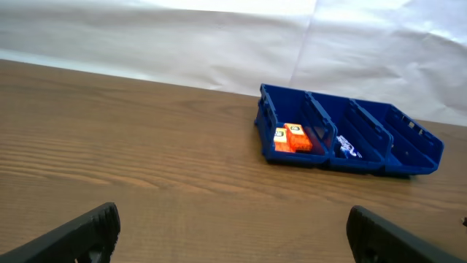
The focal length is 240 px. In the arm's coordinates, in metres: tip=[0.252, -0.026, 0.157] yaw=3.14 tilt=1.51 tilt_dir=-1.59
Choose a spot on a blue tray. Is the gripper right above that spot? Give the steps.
Blue tray: at (292, 158)
Where the gripper would land: below the picture
Error right in the picture ≈ 0.112 m
Error up in the picture ≈ 0.242 m
Picture right, in the arm's axes = (cos(yaw), sin(yaw)) = (cos(3.14), sin(3.14)) = (-1.000, 0.002)
Picture up, in the arm's axes = (-sin(yaw), cos(yaw)) = (-0.002, -1.000)
Move = error right × picture right + error up × picture up = 0.112 × (-1.000, 0.002) + 0.242 × (-0.002, -1.000) = (-0.112, -0.242) m
Goal = tip + move = (0.252, -0.026) + (-0.112, -0.242) = (0.140, -0.268) m
Distance to move = √((-0.112)² + (-0.242)²) = 0.267 m
Lined up (within 0.02 m)? 0.267 ≥ 0.02, so no
